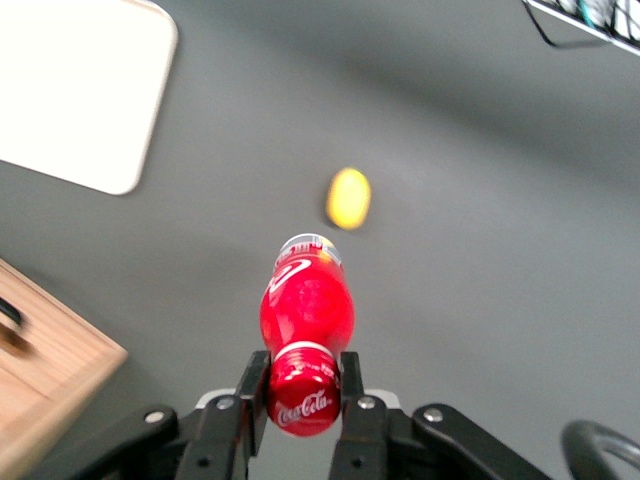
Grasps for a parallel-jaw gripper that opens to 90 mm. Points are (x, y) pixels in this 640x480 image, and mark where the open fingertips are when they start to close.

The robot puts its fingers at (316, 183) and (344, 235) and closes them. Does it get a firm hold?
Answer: No

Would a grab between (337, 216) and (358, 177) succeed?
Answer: No

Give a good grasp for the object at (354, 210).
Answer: [[324, 191], [370, 204]]

